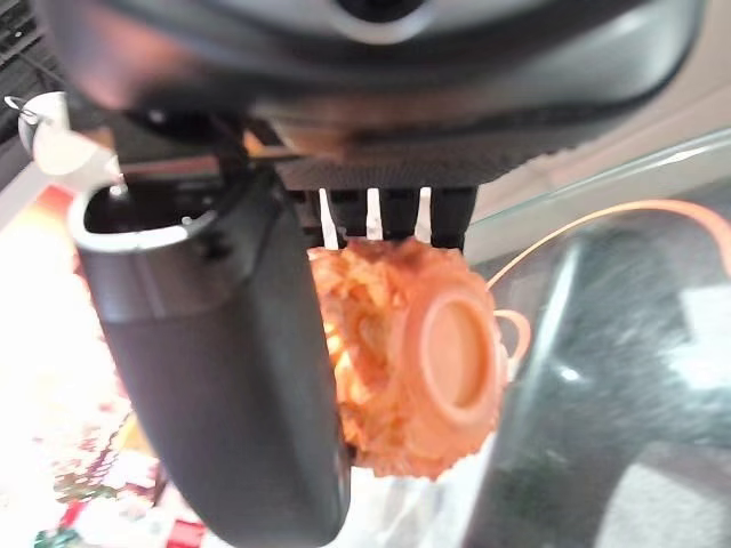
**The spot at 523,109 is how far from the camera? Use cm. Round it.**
5 centimetres.

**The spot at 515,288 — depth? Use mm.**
326 millimetres.

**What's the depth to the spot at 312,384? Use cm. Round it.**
7 centimetres.

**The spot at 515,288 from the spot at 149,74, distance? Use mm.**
332 millimetres.

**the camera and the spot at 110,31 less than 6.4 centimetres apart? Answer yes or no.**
Yes.

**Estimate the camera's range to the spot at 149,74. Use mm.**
42 millimetres.

